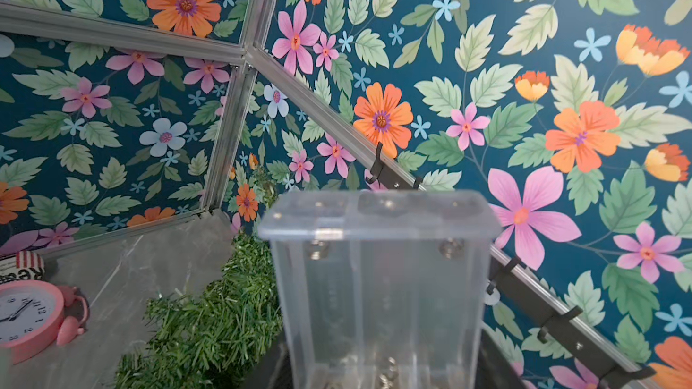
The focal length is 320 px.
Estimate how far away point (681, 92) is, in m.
0.308
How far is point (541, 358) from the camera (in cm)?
44.0
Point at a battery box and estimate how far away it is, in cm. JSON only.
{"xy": [377, 283], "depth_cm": 7.2}
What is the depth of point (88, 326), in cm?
51.8
